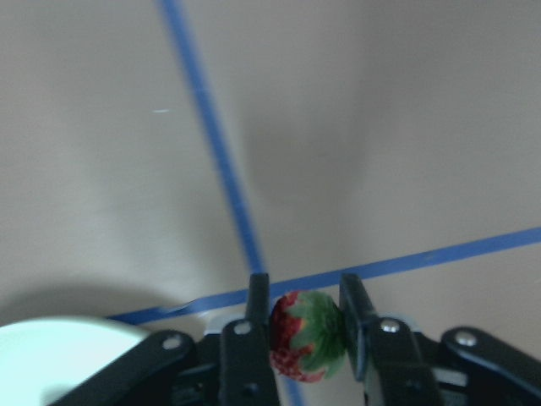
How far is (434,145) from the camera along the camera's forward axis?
0.204m

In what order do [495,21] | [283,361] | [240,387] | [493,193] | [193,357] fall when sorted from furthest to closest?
[493,193], [495,21], [283,361], [193,357], [240,387]

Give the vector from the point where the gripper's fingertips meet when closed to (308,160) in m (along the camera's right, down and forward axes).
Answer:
(0.005, -0.060, 0.046)

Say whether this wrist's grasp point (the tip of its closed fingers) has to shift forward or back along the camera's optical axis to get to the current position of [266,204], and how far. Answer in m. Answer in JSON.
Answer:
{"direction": "forward", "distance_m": 0.052}

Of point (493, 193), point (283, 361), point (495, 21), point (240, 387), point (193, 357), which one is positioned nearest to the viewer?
point (240, 387)

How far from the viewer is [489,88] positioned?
19.7 cm

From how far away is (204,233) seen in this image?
215 mm

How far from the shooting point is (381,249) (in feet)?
0.723

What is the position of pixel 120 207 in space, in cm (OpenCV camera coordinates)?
(-8.3, 0.3, 21.0)

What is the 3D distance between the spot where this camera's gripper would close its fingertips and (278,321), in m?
0.023

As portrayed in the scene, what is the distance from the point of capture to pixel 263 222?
0.703 ft

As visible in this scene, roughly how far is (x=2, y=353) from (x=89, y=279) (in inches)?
2.49

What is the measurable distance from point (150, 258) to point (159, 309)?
0.108 feet

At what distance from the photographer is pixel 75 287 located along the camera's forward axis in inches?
8.79

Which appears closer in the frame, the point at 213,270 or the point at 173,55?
the point at 173,55

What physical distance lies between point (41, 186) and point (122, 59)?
0.079 metres

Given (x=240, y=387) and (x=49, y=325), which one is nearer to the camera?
(x=240, y=387)

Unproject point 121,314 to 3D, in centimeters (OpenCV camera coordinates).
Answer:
(-9.0, 6.5, 22.9)

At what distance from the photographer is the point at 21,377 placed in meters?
0.229

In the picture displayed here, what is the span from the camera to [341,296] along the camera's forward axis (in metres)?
0.147

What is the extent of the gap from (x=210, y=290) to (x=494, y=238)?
0.532 ft

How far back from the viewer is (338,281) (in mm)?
226

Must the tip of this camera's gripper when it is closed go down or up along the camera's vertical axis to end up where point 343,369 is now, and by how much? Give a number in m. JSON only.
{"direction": "down", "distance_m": 0.064}

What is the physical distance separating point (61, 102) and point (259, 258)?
12.8 cm

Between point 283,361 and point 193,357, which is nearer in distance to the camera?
point 193,357

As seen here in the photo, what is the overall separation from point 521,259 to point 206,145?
0.187 meters

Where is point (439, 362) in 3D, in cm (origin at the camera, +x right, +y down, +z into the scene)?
(4.3, 4.2, 10.4)
